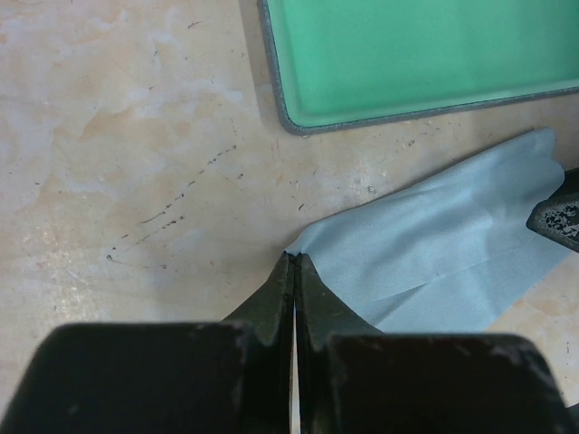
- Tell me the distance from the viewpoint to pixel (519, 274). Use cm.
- The camera is 17.2 centimetres from pixel (519, 274).
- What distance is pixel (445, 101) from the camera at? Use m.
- I'd estimate 0.147 metres.
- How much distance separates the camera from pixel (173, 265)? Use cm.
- Somewhere near 14.4 centimetres.
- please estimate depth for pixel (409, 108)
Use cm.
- Maybe 14.3 centimetres.
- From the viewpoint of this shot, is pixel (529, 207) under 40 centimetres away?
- Yes
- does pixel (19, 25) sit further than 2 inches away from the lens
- Yes
